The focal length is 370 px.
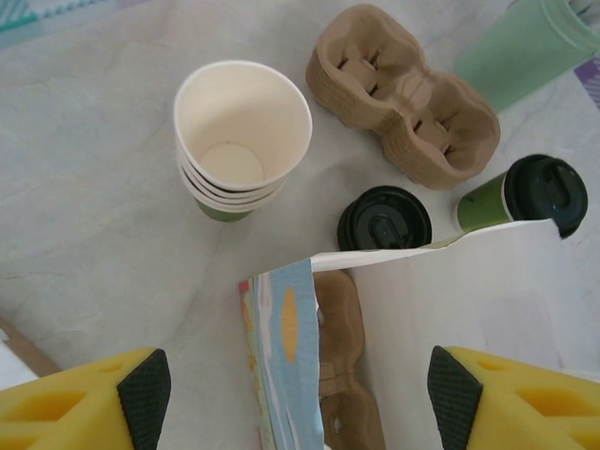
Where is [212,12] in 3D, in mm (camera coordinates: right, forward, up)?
(-104, 438, 251)

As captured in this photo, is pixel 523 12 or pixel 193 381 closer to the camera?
pixel 193 381

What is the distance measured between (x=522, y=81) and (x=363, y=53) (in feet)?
0.652

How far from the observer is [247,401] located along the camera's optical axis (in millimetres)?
364

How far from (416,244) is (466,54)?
29.2cm

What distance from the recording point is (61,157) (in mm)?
363

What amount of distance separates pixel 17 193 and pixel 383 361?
0.374 meters

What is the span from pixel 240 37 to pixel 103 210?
25.4 centimetres

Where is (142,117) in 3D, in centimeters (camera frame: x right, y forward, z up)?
(-16.7, 39.2, 11.4)

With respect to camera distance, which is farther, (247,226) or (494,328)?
(247,226)

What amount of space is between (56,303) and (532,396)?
0.382 m

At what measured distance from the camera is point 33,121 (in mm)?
364

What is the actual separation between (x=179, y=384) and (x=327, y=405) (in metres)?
0.148

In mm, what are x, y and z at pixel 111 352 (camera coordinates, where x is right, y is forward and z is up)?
(-175, 342, -118)

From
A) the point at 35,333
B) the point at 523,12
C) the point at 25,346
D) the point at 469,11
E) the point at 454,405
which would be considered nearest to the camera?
the point at 454,405

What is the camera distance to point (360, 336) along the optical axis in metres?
0.360

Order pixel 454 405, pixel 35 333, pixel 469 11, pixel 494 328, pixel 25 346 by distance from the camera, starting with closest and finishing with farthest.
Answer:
pixel 454 405 → pixel 494 328 → pixel 25 346 → pixel 35 333 → pixel 469 11

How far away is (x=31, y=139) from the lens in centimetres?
36.0

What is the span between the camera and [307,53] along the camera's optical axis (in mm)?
460

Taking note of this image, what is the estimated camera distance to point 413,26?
1.682ft

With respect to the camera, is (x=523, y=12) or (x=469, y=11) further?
(x=469, y=11)

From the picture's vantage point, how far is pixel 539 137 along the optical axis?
533 mm

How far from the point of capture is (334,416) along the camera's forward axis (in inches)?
14.79
